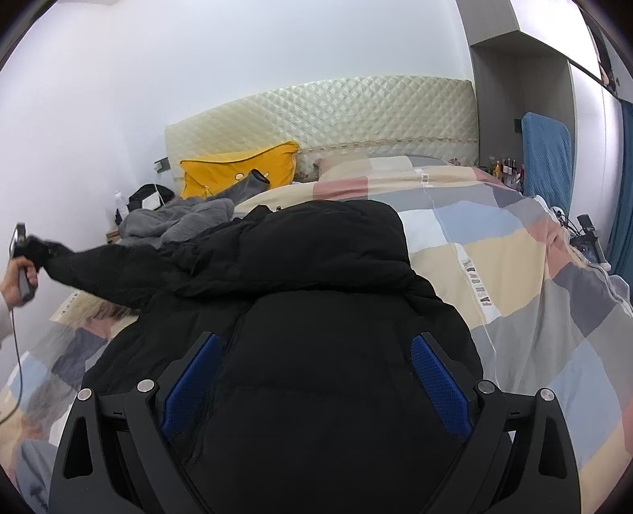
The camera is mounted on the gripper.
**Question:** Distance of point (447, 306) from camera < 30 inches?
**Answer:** yes

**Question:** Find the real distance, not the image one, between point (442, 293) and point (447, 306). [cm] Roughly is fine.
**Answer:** about 9 centimetres

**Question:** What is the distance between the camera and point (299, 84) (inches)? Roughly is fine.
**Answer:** about 41 inches

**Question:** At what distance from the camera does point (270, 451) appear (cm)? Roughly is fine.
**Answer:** about 14 centimetres

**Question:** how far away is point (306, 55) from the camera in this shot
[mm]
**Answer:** about 949 millimetres

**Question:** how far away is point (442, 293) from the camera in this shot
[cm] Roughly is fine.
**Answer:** about 37 centimetres

